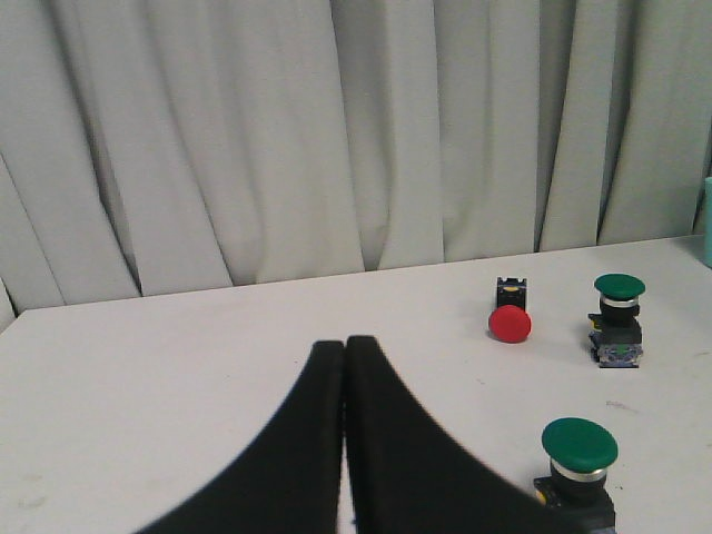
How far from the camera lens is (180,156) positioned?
599 millimetres

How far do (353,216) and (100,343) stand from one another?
1.007 ft

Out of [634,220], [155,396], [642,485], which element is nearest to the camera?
[642,485]

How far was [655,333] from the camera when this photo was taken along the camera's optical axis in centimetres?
52.6

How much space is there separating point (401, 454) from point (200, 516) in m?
0.026

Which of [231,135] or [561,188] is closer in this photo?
[231,135]

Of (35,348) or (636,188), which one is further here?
(636,188)

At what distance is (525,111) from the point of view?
615 millimetres

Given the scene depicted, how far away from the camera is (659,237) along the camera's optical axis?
712 millimetres

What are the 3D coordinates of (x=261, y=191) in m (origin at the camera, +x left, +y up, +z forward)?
(0.109, 0.058, 0.629)

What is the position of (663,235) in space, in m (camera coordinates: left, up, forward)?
(-0.396, 0.009, 0.710)

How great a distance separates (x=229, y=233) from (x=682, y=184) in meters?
0.556

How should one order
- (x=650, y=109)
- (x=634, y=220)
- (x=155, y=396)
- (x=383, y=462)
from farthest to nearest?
(x=634, y=220) → (x=650, y=109) → (x=155, y=396) → (x=383, y=462)

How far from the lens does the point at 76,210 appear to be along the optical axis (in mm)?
609

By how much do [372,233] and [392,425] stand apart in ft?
1.961

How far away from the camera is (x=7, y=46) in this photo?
535 millimetres

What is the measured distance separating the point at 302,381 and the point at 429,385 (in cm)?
39.5

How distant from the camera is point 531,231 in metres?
0.686

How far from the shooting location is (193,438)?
0.430 meters

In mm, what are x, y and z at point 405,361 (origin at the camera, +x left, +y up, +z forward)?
(-45, -110, 506)

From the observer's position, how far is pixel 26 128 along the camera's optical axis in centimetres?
56.6

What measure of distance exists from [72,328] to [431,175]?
439mm
